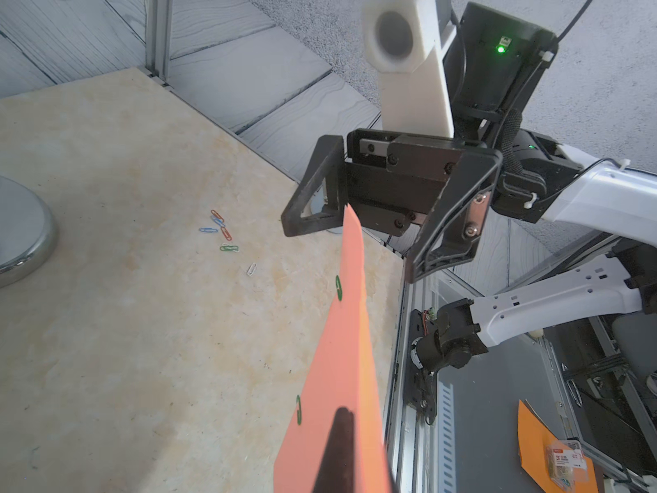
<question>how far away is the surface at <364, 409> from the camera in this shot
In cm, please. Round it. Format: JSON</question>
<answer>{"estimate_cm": 7}</answer>
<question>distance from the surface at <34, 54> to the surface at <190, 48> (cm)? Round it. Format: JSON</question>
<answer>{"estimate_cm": 26}</answer>
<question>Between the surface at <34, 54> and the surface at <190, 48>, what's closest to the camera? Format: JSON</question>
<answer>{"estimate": "surface at <34, 54>"}</answer>
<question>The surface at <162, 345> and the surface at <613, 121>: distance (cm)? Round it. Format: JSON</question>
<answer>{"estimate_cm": 81}</answer>
